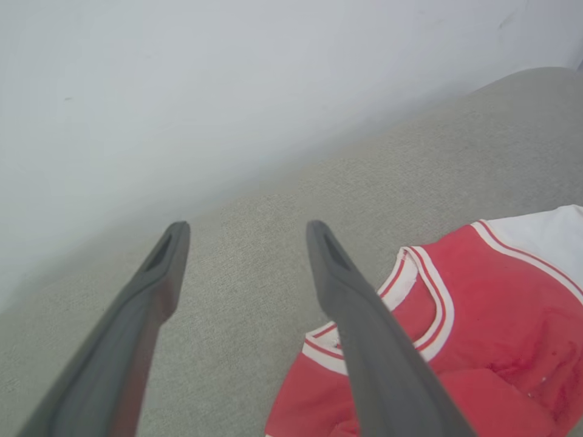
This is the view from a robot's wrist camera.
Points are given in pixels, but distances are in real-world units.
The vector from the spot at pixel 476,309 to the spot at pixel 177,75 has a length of 43.8 cm.
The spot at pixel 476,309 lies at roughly 28.1 cm from the camera.
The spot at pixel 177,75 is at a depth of 38.8 cm.
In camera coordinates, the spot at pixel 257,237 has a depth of 37.2 cm.
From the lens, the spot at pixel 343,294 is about 8.2 cm away.
